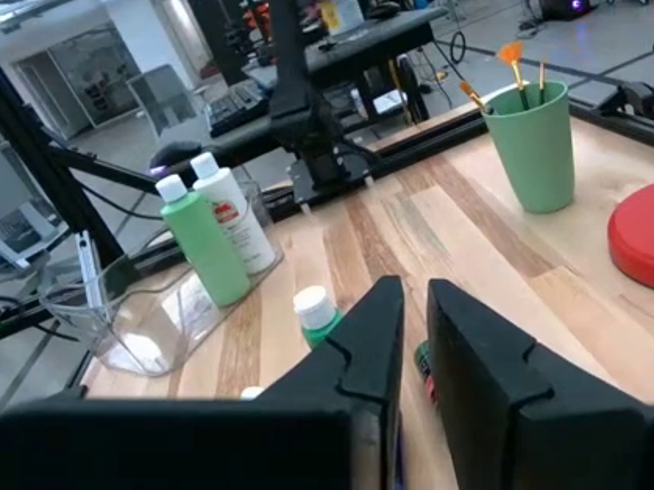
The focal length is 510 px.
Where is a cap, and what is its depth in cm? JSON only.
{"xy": [314, 308], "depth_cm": 37.8}
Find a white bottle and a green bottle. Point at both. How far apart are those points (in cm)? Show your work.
White bottle: at (217, 186), depth ≈ 59.9 cm
Green bottle: at (206, 247), depth ≈ 58.6 cm
Offset in the image plane ≈ 7.2 cm
Depth offset = 59.9 - 58.6 = 1.3 cm
Total distance = √(offset in the image plane² + depth offset²) = √(7.2² + 1.3²) = 7.3 cm
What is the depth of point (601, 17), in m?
4.311
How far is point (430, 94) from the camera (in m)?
3.630
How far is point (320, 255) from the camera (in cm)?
65.0
